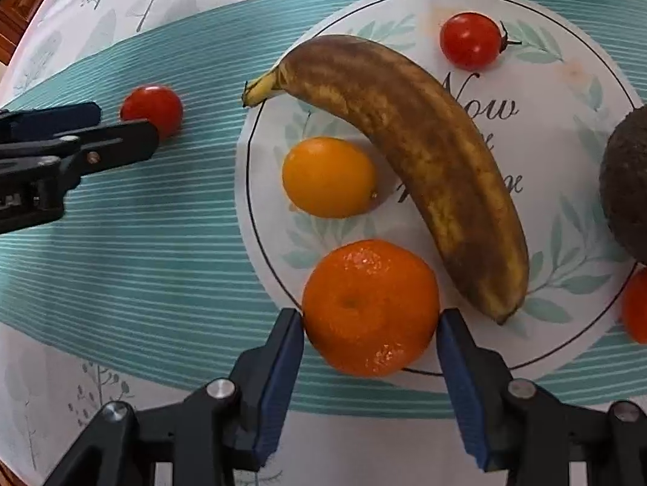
> If someone looks at a mirrored copy of this photo, which side, left or right, should they search for the browned banana?
left
> The browned banana never gets reached by a sideways scan starting at the image centre if the scan goes which way, right or left?
left
> Zoomed in at the top of this image and scrolling down, which of the browned banana or the orange near (371, 306) comes into view first?
the browned banana
